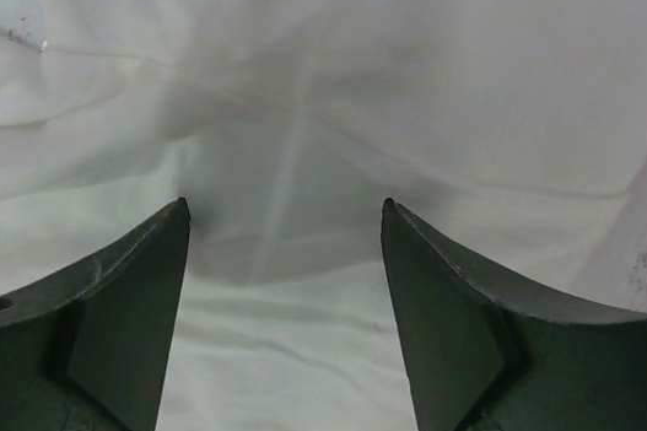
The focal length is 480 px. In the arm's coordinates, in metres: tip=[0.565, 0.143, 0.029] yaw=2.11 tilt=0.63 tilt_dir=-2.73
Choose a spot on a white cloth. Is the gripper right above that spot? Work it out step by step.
White cloth: at (298, 37)
Going straight down, the gripper lands at: (281, 204)
Gap right in the image: about 0.005 m
Gap up in the image: about 0.053 m
Image right, in the arm's axes = (cos(yaw), sin(yaw)) = (cos(2.11), sin(2.11)) = (-0.513, 0.858)
Image up, in the arm's axes = (-sin(yaw), cos(yaw)) = (-0.858, -0.513)
Move = gap right * image right + gap up * image up = 0.005 * (-0.513, 0.858) + 0.053 * (-0.858, -0.513) = (-0.048, -0.023) m
Goal = tip + move = (0.565, 0.143) + (-0.048, -0.023) = (0.517, 0.120) m
Length of the move = sqrt((-0.048)^2 + (-0.023)^2) = 0.053 m
Lined up (within 0.02 m)? 0.053 >= 0.02, so no
